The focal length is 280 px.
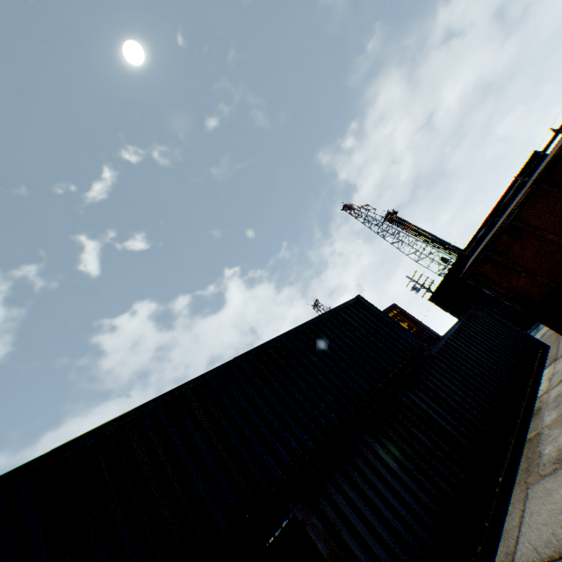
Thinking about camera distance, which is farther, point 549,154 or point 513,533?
point 549,154

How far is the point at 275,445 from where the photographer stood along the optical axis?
5660 mm

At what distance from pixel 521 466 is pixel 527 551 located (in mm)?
2589

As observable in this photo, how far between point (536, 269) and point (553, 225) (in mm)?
998

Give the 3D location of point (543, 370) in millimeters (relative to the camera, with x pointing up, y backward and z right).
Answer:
(-3159, -9961, 9292)

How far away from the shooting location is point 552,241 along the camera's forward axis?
6098 millimetres

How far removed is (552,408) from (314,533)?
277 inches

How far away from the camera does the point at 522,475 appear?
20.4ft

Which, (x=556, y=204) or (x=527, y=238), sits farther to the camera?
(x=527, y=238)

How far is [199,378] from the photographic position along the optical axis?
6.41m

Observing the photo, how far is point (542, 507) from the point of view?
4953 millimetres

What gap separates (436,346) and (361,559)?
6.83 metres

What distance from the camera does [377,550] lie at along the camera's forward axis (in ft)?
15.6

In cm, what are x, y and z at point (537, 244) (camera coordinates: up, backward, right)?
(82, -631, 577)

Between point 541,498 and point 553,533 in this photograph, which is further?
point 541,498

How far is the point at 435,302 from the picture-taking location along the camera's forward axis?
23656mm

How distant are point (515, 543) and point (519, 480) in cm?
176

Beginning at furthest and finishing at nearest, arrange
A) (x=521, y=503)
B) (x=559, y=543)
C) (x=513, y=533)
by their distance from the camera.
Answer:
1. (x=521, y=503)
2. (x=513, y=533)
3. (x=559, y=543)

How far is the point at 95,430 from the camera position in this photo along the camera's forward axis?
16.7 feet

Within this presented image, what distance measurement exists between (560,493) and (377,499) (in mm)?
3073

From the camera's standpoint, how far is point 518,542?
15.9ft

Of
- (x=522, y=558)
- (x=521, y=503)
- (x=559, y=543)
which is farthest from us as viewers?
(x=521, y=503)

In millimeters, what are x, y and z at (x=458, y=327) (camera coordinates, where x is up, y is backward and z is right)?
(-1800, -10969, 6941)
